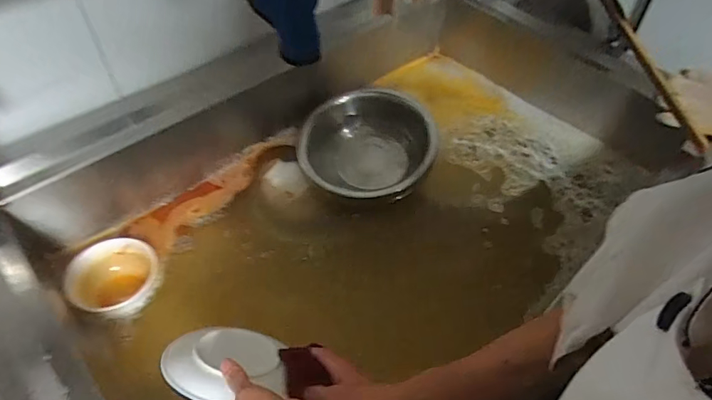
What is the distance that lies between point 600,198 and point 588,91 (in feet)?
0.69

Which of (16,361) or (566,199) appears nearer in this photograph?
(16,361)

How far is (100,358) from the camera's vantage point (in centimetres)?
59.9

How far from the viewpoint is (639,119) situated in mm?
776

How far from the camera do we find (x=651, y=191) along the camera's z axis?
1.210 ft

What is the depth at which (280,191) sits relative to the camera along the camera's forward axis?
0.80 meters

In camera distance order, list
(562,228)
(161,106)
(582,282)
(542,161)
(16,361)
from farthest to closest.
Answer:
(542,161) → (562,228) → (161,106) → (16,361) → (582,282)

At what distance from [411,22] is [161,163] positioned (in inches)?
20.27

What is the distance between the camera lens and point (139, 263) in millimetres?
694

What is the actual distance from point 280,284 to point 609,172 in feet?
2.06

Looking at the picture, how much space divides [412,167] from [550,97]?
307mm

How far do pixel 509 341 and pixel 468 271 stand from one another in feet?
1.06

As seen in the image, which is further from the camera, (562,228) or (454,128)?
(454,128)

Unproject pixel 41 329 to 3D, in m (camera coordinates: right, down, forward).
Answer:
(-0.359, 0.147, 0.487)

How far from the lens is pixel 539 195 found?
31.19 inches

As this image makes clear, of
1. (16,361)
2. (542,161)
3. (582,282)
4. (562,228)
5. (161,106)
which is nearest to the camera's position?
(582,282)

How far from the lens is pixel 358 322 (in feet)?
2.26

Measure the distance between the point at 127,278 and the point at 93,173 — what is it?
0.18m

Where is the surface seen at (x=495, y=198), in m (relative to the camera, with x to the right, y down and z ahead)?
(0.256, -0.002, 0.783)

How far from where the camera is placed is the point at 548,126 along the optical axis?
0.84 m

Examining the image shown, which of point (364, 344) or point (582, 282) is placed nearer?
point (582, 282)

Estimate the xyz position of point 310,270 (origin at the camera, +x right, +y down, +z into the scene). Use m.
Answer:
(-0.076, 0.118, 0.711)

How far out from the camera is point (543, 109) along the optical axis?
0.85m
